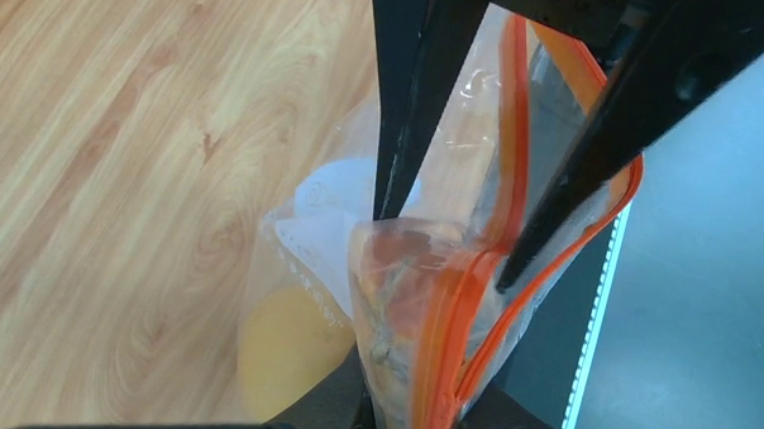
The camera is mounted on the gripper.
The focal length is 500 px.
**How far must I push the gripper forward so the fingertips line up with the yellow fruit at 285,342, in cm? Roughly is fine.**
10 cm

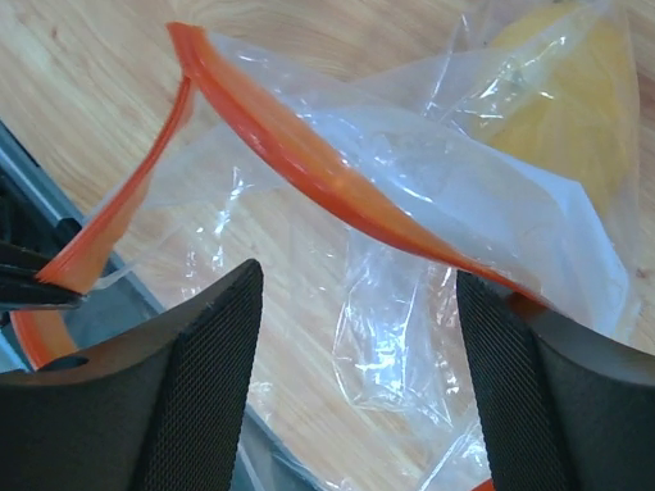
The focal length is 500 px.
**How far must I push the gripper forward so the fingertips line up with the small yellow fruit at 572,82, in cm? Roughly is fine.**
8 cm

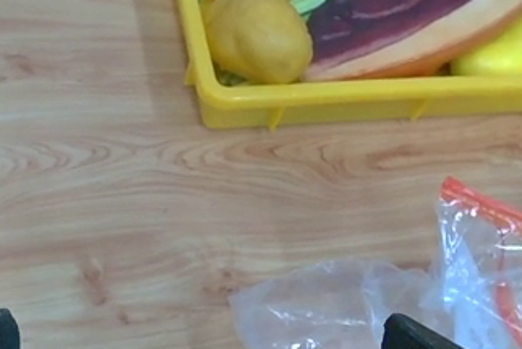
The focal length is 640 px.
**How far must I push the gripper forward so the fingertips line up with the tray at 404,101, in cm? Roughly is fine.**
32 cm

